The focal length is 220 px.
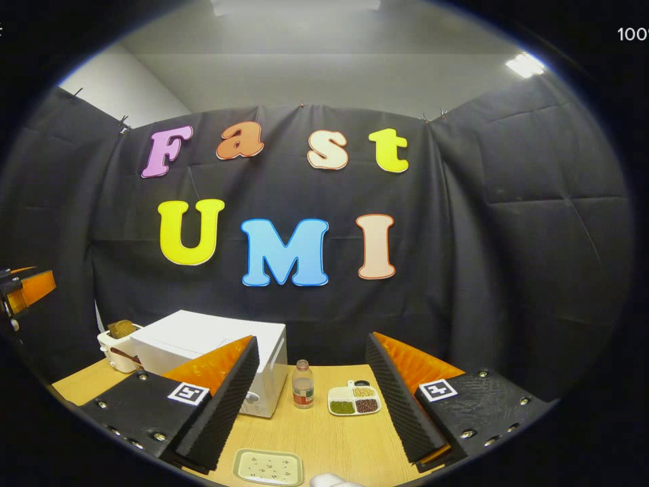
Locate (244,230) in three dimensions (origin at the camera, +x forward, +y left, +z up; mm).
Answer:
(806, 313, 60)

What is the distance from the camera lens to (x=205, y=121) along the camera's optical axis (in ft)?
2.640

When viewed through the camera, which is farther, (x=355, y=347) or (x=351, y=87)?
(x=351, y=87)

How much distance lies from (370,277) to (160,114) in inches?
102.22

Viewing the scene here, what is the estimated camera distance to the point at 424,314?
84.5cm

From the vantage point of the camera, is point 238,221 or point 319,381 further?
point 238,221

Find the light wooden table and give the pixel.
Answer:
(336, 439)

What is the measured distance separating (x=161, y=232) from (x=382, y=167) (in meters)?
1.039

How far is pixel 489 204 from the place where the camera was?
0.594 meters

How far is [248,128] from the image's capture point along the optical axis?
2.721 ft

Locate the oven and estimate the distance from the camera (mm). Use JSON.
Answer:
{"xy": [186, 335], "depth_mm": 447}

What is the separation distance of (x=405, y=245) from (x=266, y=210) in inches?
23.55

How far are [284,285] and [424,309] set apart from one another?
2.038 feet

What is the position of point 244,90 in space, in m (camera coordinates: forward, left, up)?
(1.687, 0.836, 1.919)

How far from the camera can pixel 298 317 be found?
81.3cm

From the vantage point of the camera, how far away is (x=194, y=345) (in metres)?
0.409

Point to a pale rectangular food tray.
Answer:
(268,467)

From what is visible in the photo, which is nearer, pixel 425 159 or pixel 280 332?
pixel 280 332

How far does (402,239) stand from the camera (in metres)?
0.877

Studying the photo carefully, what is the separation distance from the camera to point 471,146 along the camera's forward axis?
66.8cm
